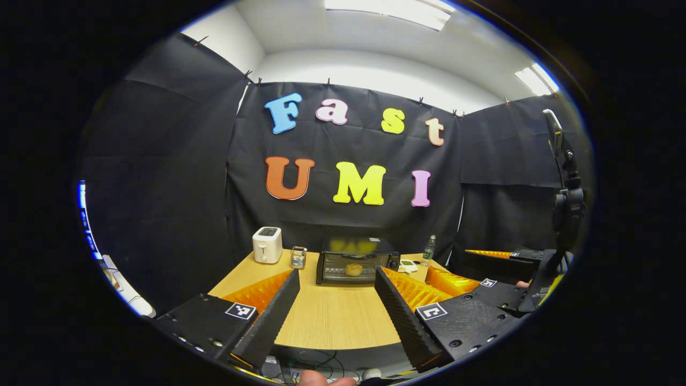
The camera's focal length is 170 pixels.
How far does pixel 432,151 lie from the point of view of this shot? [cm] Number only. 111.9
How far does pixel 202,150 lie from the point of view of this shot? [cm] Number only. 63.6
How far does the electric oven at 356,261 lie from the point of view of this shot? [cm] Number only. 62.0
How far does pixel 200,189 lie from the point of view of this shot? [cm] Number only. 65.8
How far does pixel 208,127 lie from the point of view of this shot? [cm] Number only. 63.4
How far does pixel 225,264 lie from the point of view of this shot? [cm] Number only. 86.5
